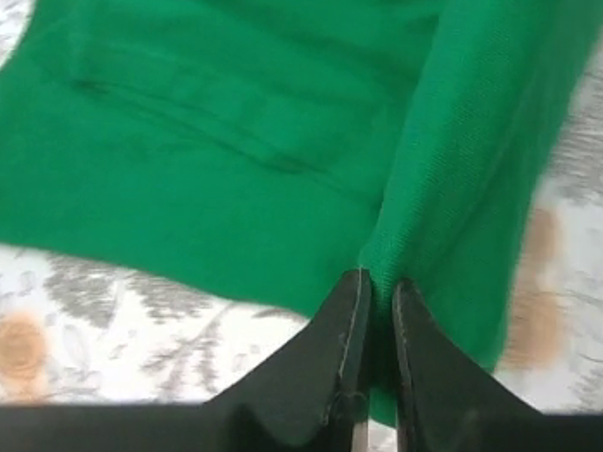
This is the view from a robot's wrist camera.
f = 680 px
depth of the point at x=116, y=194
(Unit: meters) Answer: Depth: 0.334m.
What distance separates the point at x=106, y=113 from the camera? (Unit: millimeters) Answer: 335mm or so.
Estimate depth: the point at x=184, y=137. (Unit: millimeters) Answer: 328mm or so.
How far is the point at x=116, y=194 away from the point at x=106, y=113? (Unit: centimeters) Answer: Just about 3.9cm.
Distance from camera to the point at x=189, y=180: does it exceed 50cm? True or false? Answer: false
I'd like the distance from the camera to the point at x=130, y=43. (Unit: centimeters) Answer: It's roughly 32.8cm from the lens.
